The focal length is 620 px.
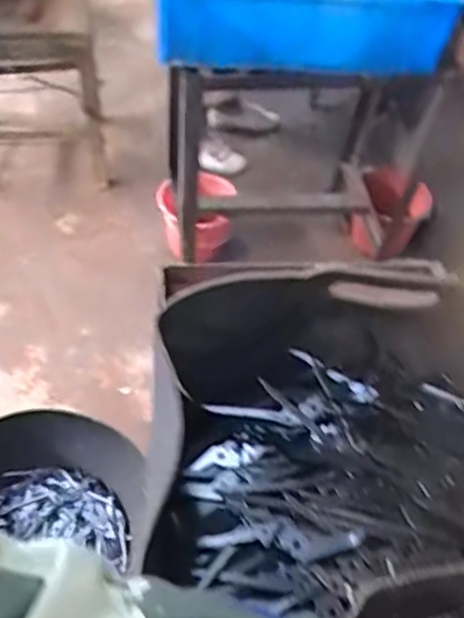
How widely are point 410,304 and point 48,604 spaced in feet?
1.577

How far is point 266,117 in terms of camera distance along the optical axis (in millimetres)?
2218

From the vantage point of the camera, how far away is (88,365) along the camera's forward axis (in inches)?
60.80

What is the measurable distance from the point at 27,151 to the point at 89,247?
371 mm

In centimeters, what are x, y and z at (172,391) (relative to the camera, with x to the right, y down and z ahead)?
(-4.4, 6.1, 45.3)

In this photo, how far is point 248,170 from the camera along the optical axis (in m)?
2.050

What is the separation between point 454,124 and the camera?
1.687 m

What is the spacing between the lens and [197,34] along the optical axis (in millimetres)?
1066

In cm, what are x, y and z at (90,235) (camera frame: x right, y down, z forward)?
(-41.2, -20.9, 182.9)

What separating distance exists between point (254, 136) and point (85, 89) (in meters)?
0.608

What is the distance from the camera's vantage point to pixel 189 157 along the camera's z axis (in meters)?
1.394

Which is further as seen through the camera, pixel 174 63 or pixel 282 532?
pixel 174 63

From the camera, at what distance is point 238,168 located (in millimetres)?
2086

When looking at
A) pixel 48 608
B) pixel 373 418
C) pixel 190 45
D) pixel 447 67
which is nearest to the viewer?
pixel 48 608

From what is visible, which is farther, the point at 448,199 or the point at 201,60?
the point at 448,199

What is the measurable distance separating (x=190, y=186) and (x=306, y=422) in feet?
3.190

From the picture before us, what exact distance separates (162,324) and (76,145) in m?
1.433

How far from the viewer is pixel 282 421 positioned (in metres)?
0.561

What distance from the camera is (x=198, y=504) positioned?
50.0cm

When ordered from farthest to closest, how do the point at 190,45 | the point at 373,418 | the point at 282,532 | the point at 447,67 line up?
the point at 447,67
the point at 190,45
the point at 373,418
the point at 282,532

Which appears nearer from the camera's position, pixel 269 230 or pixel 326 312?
pixel 326 312

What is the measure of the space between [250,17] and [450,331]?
70.6cm

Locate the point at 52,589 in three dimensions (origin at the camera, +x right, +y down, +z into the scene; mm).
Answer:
(-51, 79, 166)
